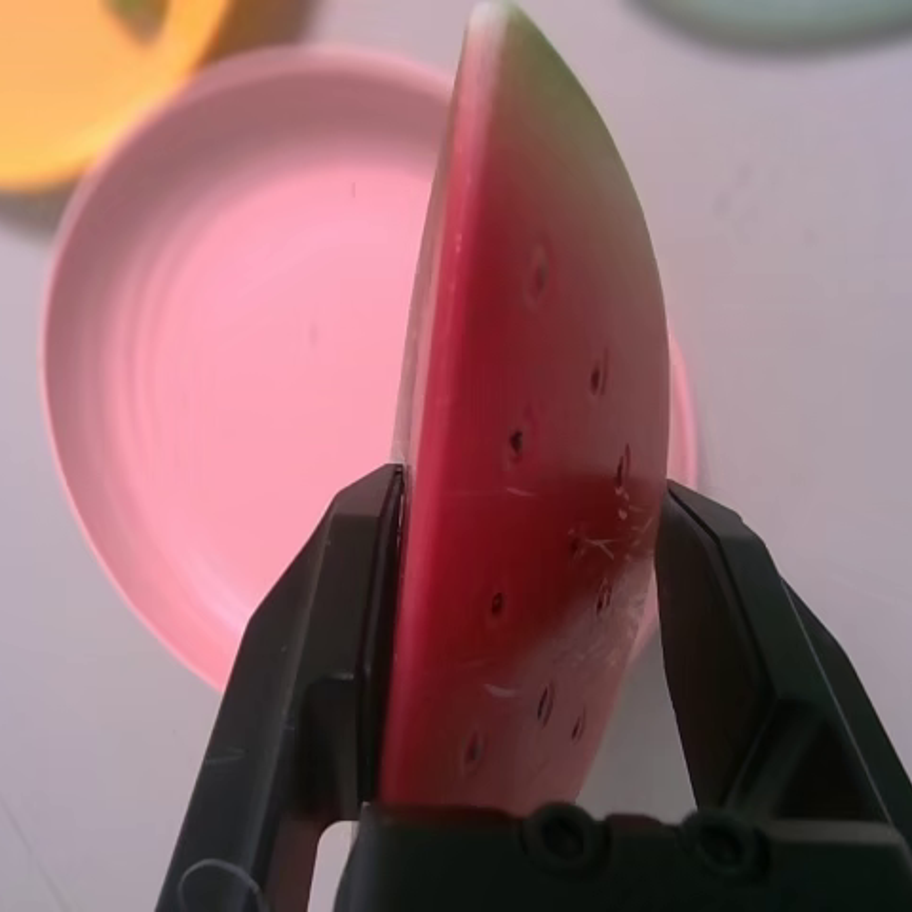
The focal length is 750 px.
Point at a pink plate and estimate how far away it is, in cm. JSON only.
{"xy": [236, 266], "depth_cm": 22.5}
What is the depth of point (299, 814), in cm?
7.2
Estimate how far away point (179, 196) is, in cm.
21.7
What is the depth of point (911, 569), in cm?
18.7
